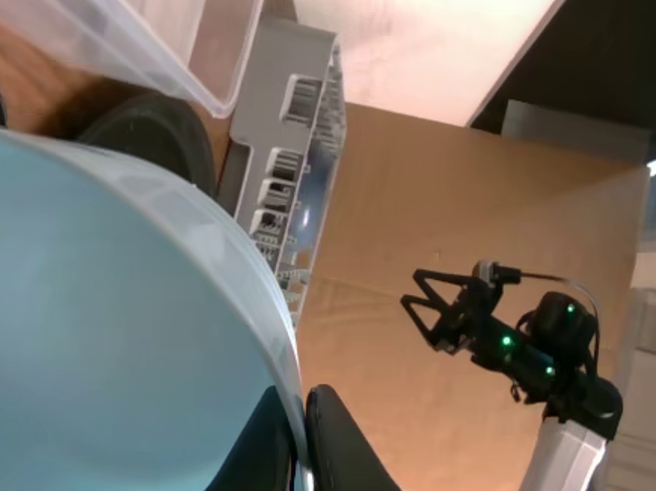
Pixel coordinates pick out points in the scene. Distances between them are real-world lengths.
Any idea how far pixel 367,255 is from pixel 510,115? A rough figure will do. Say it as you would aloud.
forty-four centimetres
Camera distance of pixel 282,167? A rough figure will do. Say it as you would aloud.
sixty-one centimetres
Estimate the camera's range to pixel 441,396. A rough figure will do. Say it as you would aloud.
one hundred eight centimetres
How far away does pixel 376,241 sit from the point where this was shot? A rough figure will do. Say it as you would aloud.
one hundred ten centimetres
